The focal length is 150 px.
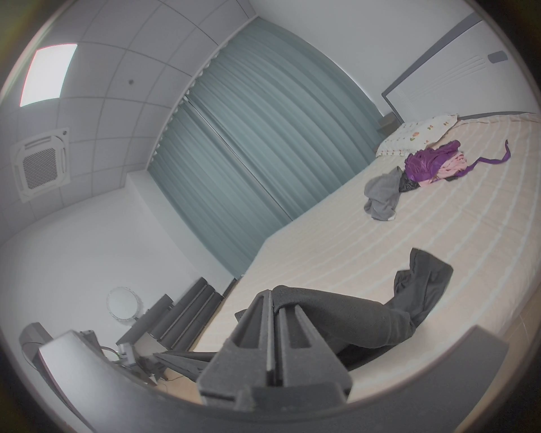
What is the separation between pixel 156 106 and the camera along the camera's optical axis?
1.457 meters

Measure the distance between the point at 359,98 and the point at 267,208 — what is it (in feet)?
5.858

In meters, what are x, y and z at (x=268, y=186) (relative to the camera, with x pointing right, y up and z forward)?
(-0.015, 0.395, 1.853)

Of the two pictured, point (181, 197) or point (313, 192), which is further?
point (181, 197)

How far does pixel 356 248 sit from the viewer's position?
1.644ft

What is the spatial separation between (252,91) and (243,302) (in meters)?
2.172

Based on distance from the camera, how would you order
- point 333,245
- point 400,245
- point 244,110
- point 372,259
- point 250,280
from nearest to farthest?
point 400,245
point 372,259
point 333,245
point 250,280
point 244,110

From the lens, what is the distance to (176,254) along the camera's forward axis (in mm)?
2243

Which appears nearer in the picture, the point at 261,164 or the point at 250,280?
the point at 250,280

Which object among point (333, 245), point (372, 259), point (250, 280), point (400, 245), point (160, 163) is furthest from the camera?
point (160, 163)

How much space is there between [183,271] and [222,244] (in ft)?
2.958

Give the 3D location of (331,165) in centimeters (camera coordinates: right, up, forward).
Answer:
(71.5, 60.1, 156.3)

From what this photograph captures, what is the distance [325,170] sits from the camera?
160.8cm

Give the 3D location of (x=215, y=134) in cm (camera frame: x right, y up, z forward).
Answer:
(-75.7, 114.4, 178.0)

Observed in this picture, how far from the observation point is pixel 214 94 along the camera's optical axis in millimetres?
1570

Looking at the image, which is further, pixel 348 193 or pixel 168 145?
pixel 168 145

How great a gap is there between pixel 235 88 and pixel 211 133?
683mm

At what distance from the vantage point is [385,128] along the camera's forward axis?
3.799ft

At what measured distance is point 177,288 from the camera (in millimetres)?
2063

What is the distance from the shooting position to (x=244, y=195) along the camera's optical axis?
6.556ft

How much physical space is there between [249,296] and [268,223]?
52.16 inches

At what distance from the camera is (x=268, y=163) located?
175.1cm

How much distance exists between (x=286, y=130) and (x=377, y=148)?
3.455ft
